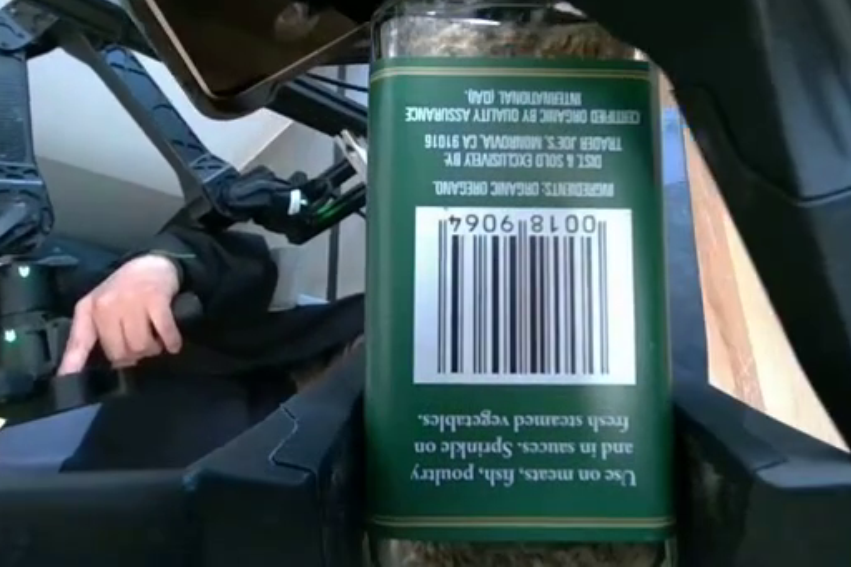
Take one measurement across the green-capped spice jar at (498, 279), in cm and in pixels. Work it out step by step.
Real size ~ 4.2 cm
Edge pixels: (368, 279), (664, 279)
Apparent size = 664 - 368 = 296 px
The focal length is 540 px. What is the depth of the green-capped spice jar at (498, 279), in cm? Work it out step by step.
Depth = focal length * real size / apparent size = 540 * 4.2 / 296 = 7.7 cm
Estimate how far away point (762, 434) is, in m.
0.066
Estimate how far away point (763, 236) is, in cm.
5.9
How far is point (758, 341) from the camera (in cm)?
30.7
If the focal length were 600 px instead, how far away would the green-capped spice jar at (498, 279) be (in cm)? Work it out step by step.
Depth = focal length * real size / apparent size = 600 * 4.2 / 296 = 8.5 cm
